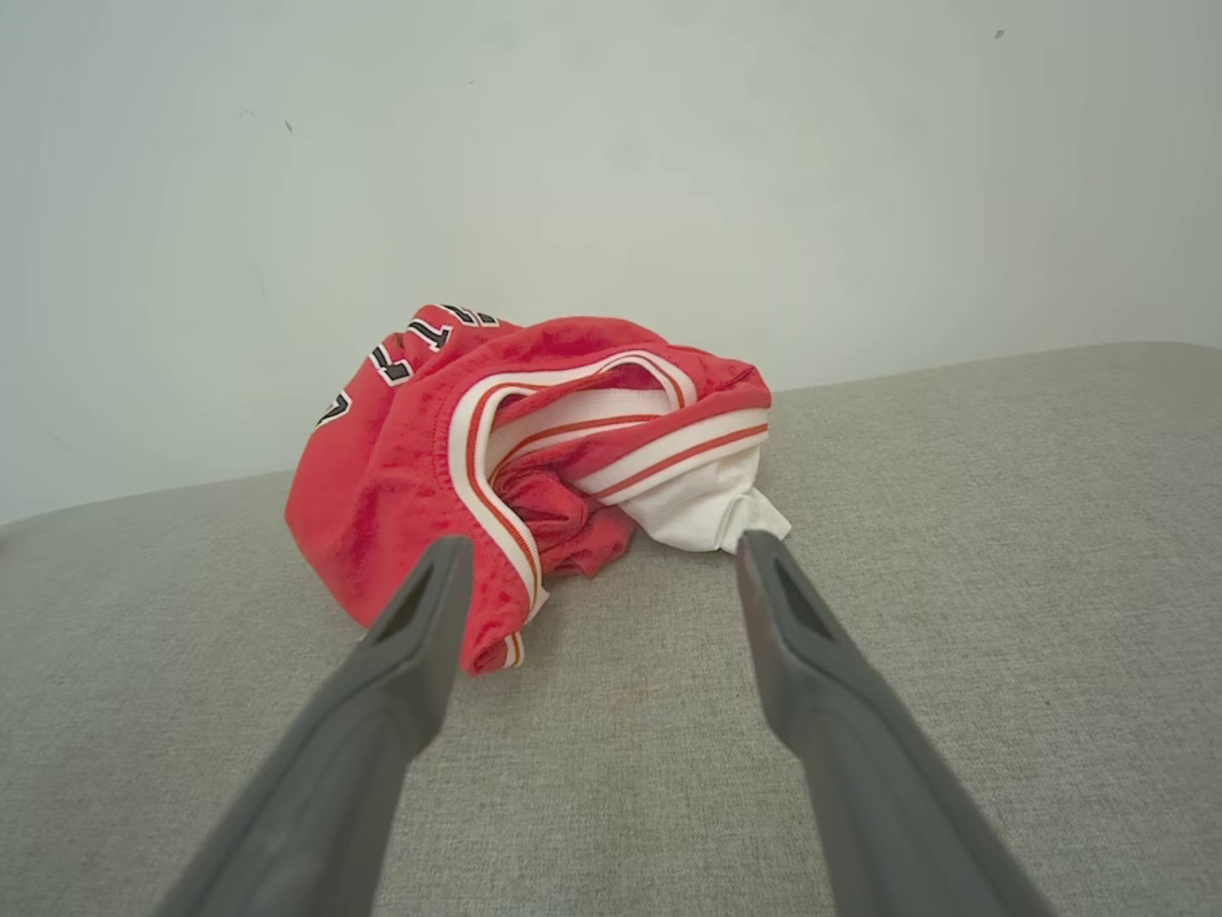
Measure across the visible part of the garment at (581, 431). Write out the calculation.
Actual span ≈ 19.6 cm
Opposite edges: (312, 563), (728, 359)
Span in pixels = sqrt((728 - 312)^2 + (563 - 359)^2) = 463 px
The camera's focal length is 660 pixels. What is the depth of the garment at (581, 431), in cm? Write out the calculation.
Depth = focal length * actual span / span in pixels = 660 * 19.6 / 463 = 27.9 cm
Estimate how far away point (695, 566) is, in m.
0.287
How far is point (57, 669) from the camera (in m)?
0.309
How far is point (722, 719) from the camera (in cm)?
22.0
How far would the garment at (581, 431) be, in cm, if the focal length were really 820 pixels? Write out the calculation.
Depth = focal length * actual span / span in pixels = 820 * 19.6 / 463 = 34.7 cm
